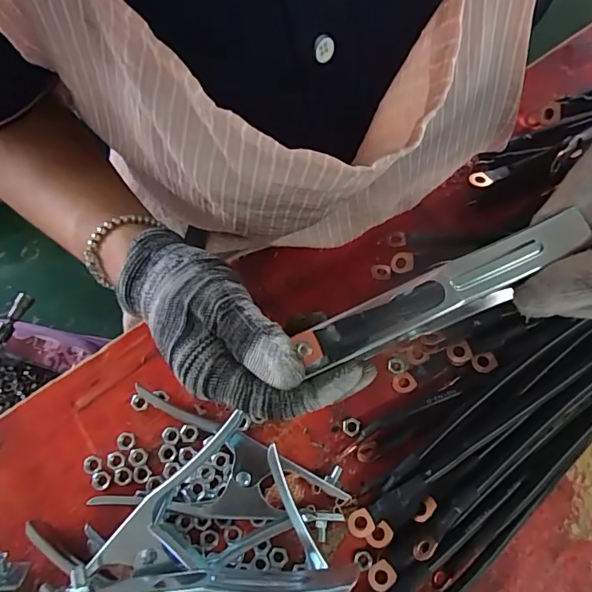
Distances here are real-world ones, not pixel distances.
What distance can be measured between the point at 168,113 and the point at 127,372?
0.686 feet

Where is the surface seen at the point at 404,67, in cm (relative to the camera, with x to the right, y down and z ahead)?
(4.9, -10.0, 21.5)

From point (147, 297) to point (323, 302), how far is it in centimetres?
16.1

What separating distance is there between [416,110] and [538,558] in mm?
293

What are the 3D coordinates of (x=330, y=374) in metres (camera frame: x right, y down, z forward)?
(0.017, 0.038, 0.224)

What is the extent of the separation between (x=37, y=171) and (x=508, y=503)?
0.361 metres

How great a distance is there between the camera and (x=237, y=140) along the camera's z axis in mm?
202

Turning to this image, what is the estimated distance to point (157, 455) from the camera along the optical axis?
13.00 inches

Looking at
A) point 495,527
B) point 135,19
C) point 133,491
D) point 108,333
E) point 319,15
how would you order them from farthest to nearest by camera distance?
point 108,333
point 133,491
point 495,527
point 319,15
point 135,19

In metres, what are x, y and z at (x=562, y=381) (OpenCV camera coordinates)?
(0.175, 0.057, 0.302)

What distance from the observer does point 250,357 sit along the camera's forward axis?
0.690ft

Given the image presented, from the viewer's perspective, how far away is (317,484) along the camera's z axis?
0.304 m

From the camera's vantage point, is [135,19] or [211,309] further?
[211,309]

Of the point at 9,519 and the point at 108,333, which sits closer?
the point at 9,519

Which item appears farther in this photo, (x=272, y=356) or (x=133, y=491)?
(x=133, y=491)

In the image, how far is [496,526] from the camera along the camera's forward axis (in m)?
0.291

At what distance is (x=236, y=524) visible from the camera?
0.313 m

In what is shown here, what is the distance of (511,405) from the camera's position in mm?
302

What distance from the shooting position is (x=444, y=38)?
19.7cm

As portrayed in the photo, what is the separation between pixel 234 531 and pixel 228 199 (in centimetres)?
21.8

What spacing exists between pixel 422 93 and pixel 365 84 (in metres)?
0.035

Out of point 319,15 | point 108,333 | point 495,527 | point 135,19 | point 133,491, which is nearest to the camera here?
point 135,19

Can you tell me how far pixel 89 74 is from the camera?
24.3 cm
